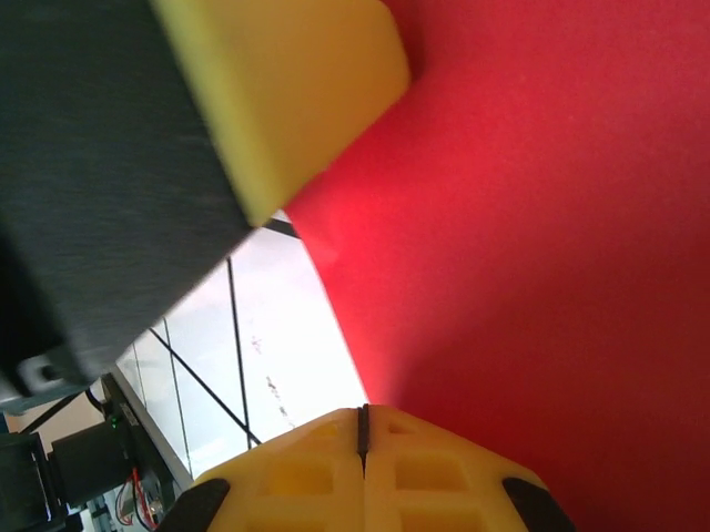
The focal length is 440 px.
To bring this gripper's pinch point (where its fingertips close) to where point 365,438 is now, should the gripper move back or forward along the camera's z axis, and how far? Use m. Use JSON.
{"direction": "back", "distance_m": 0.018}

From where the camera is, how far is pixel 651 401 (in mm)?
64

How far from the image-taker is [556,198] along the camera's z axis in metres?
0.068

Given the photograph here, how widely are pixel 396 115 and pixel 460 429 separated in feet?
0.224

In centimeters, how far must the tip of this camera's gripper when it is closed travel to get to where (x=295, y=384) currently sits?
6.2

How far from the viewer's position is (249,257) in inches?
6.14

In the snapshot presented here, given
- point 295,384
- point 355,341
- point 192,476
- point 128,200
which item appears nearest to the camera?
point 128,200

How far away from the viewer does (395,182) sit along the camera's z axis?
0.307ft

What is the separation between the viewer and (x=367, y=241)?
10.4cm

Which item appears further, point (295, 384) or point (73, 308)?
point (295, 384)

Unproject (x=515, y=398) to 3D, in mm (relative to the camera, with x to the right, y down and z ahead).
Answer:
(31, 24, 83)

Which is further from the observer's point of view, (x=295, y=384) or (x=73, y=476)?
(x=73, y=476)

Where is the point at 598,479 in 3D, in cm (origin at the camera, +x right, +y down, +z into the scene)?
(4.2, 3.6, 7.4)

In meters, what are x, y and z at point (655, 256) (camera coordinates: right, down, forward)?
(0.041, -0.002, 0.060)

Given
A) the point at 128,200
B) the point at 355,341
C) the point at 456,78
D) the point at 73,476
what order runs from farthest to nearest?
1. the point at 73,476
2. the point at 355,341
3. the point at 456,78
4. the point at 128,200

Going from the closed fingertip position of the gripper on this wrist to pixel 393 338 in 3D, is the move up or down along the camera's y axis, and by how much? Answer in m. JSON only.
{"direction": "up", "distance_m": 0.018}

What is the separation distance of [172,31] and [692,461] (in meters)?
0.090

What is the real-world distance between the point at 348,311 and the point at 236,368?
3.67 inches

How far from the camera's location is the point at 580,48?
0.200ft

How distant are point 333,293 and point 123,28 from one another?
0.081 m

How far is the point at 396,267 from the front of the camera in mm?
99

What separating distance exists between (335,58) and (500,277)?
0.152ft

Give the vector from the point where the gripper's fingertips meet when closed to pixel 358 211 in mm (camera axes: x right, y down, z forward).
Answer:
(-1, -49, 11)

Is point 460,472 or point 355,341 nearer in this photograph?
point 460,472

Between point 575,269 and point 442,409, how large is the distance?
0.046 meters

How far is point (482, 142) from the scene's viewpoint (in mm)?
76

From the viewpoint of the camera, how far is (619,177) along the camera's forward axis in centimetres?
6.1
